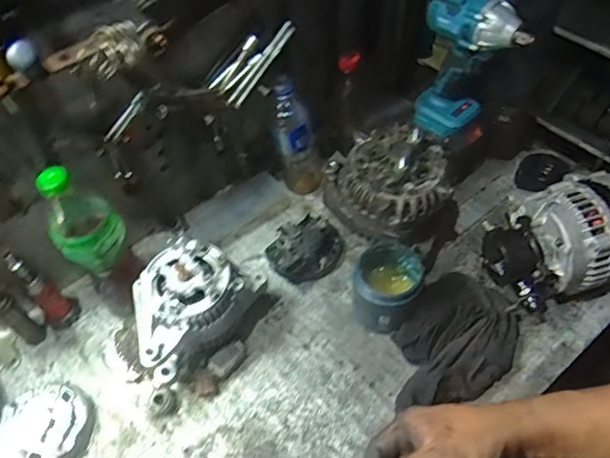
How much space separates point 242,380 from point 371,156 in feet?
1.15

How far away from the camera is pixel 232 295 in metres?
0.63

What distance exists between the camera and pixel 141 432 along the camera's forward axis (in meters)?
0.64

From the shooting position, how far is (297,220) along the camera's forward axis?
2.772ft

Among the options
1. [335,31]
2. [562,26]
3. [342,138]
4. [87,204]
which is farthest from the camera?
[562,26]

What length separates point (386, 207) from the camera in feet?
2.15

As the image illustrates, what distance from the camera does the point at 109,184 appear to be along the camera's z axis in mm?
729

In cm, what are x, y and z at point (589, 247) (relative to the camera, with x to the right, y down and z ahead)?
(35.3, 2.5, 62.5)

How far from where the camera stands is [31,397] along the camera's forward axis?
0.65 m

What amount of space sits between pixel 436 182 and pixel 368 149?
0.10 m

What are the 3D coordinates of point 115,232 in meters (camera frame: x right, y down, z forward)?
(-0.234, 0.005, 0.618)

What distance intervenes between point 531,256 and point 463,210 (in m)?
0.20

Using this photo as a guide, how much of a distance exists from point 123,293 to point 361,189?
1.214ft

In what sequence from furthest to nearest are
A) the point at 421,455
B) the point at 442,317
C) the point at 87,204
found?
the point at 442,317
the point at 87,204
the point at 421,455

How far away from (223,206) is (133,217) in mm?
145

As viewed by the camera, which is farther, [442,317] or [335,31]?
[335,31]

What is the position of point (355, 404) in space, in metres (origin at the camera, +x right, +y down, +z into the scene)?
(0.067, 0.232, 0.645)

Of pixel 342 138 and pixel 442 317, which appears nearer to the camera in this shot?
pixel 442 317

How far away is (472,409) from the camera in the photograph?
41.3cm

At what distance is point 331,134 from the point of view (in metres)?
0.92

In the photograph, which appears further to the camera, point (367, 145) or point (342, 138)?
point (342, 138)

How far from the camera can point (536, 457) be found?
1.315 feet
